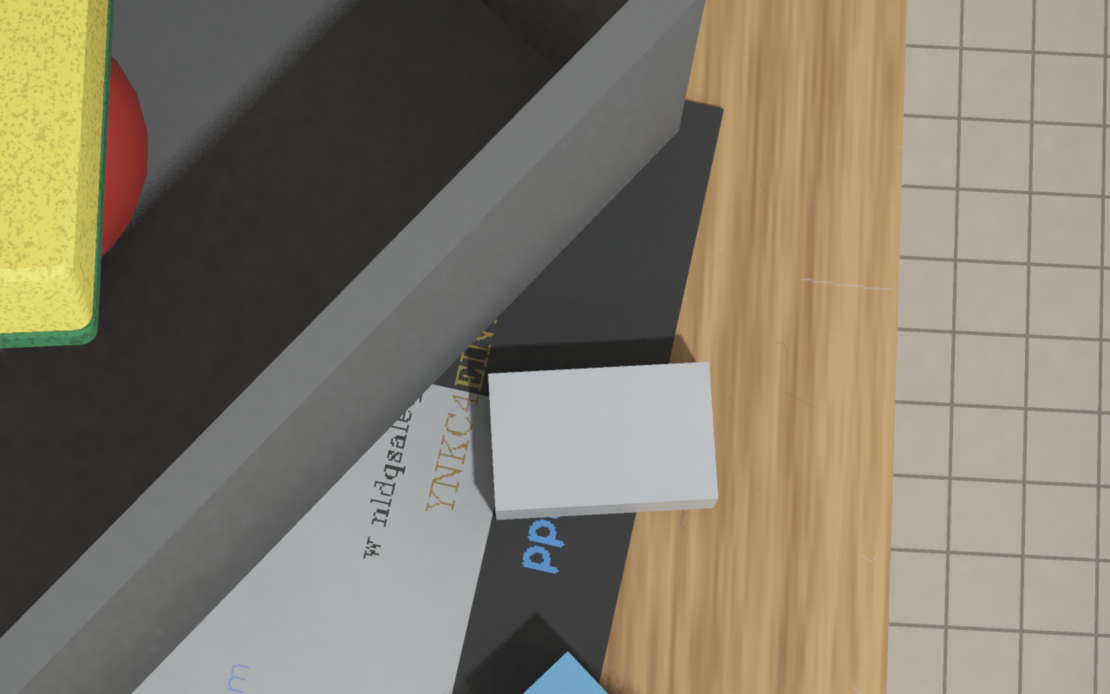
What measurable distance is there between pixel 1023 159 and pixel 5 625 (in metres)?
0.943

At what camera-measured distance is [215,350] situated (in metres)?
0.699

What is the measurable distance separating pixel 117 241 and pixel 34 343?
11.0 cm

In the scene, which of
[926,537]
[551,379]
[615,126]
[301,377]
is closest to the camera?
[301,377]

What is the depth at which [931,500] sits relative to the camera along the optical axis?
1.486m

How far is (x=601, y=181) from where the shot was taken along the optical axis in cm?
67.5

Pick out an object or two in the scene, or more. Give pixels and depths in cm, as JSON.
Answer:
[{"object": "block", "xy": [603, 441], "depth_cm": 67.9}]

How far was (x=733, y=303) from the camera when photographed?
70.7 cm

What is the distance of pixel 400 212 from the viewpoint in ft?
2.315

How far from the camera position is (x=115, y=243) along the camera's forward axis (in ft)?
2.308

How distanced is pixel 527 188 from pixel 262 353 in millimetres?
124

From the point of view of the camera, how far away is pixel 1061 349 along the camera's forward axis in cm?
150.2

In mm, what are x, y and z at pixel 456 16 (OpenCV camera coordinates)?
(-26, -87, 715)

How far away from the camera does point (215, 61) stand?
2.338ft

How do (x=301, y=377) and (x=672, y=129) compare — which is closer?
(x=301, y=377)

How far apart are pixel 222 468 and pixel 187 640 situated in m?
0.125

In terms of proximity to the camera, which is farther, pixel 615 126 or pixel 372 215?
pixel 372 215

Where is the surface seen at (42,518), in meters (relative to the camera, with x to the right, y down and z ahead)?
(-0.130, 0.043, 0.690)
